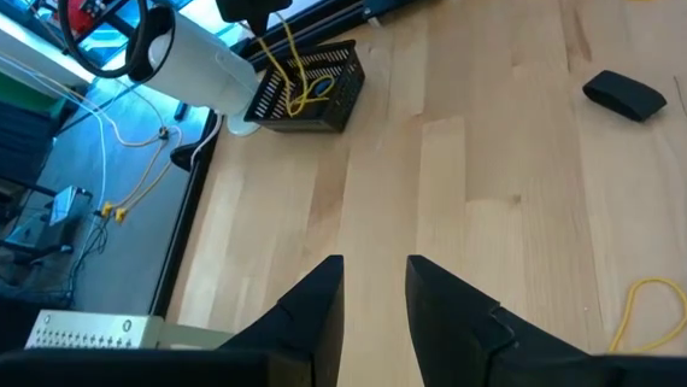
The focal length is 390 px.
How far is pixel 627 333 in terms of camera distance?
0.25 meters

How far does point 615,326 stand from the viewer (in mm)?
258

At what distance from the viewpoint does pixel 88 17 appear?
84.77 inches

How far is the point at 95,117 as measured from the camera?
160.75 inches

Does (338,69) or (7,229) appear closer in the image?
(338,69)

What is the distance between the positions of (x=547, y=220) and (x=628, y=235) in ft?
0.17

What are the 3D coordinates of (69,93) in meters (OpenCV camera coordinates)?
(-3.039, -1.106, 4.261)

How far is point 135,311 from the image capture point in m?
2.12

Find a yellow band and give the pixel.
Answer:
(655, 310)

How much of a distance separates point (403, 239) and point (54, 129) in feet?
16.60

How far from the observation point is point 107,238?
271.8 cm

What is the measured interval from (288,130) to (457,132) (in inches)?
9.58

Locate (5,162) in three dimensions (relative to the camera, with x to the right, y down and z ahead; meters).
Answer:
(-3.176, -0.293, 3.581)

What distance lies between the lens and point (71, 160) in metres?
3.90

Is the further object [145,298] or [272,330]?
[145,298]

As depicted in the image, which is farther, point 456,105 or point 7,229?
point 7,229

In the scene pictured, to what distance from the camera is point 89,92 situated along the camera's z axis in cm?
438.1

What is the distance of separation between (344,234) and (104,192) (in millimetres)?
3298
